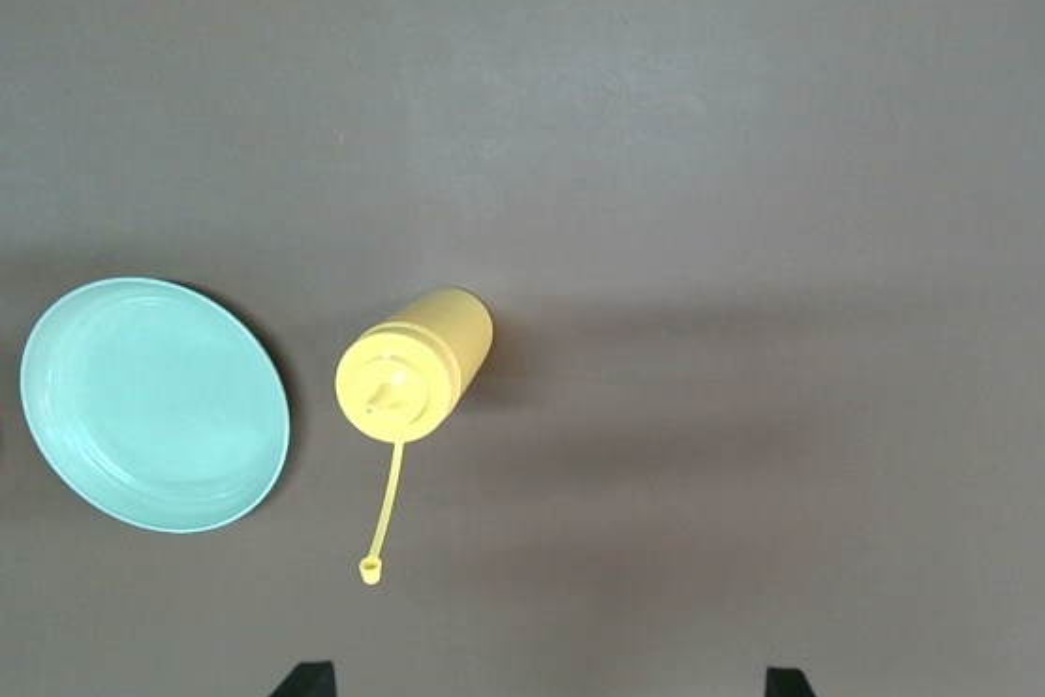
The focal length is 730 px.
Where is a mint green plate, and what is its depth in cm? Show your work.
Pixel: (153, 395)
Endpoints: (54, 303), (255, 504)
Apparent span = √((255 − 54)² + (504 − 303)²) = 284 px
Real span ≈ 20.1 cm
Distance from the camera = focal length × real span / apparent span = 730 × 20.1 / 284 = 51.7 cm
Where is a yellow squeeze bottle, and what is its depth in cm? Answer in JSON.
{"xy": [403, 376], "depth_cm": 37.7}
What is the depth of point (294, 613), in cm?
62.2
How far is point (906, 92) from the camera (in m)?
0.487
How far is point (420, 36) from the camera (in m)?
0.482
